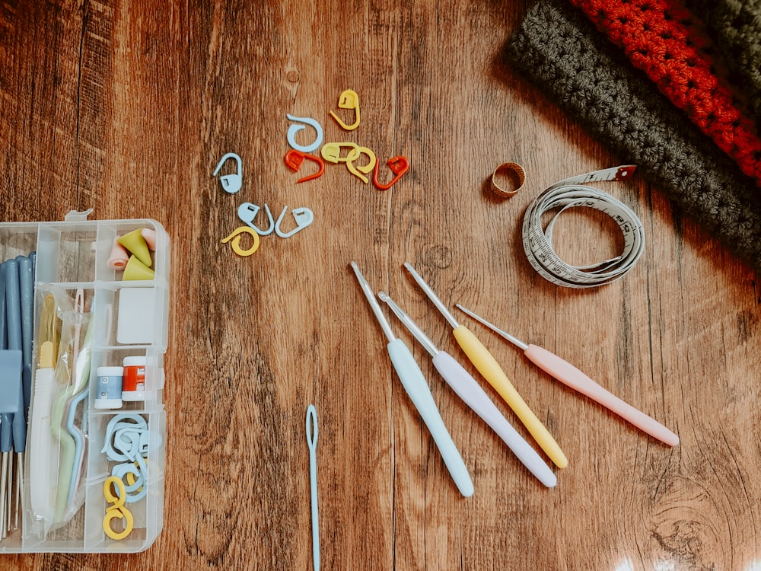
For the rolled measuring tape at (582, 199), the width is 6.1cm.
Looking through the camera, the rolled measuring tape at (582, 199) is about 44.5cm away.
